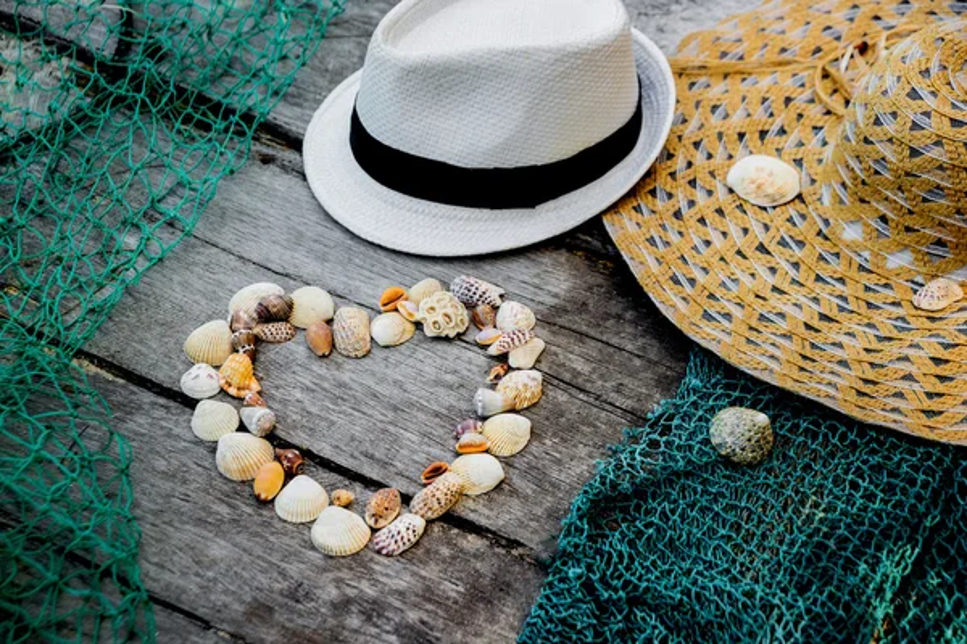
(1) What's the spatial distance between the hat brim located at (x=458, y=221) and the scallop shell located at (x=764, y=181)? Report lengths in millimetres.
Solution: about 222 mm
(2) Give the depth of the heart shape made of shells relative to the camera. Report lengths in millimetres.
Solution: about 940 mm
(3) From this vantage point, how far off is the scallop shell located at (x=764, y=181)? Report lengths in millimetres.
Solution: about 955 mm
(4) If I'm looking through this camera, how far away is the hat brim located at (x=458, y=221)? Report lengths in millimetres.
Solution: about 983 mm
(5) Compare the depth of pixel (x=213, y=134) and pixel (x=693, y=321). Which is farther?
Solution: pixel (x=213, y=134)
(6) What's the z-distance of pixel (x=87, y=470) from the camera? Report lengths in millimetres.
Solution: about 869 mm
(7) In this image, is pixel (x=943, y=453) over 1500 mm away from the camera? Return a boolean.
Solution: false
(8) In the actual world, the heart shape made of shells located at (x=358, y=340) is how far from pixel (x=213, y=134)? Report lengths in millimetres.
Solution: about 242 mm
